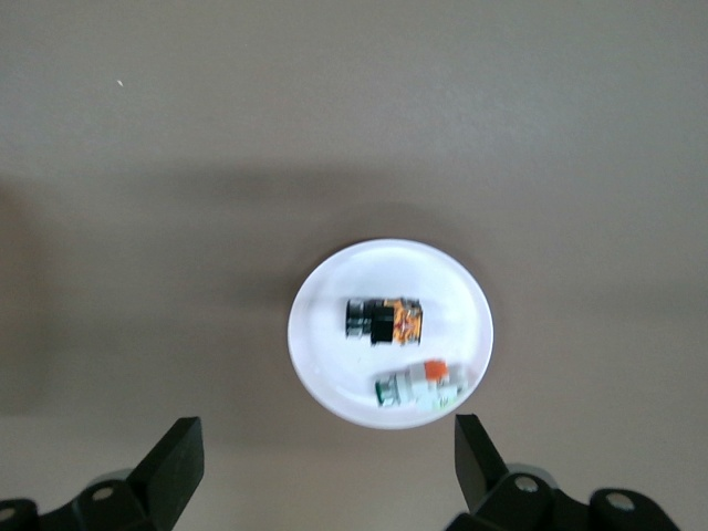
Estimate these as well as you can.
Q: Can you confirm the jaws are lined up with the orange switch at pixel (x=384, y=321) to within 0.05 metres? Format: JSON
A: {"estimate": true}
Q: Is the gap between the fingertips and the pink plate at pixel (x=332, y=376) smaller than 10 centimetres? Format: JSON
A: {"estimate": false}
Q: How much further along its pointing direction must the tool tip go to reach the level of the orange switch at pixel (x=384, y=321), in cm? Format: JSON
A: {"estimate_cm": 20.5}
